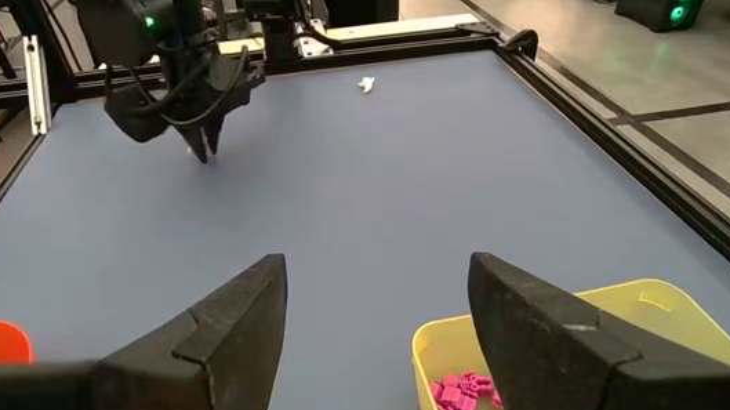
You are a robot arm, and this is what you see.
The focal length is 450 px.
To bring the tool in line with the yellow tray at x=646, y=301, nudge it right.
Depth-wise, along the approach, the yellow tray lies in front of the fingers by 16.9 cm.
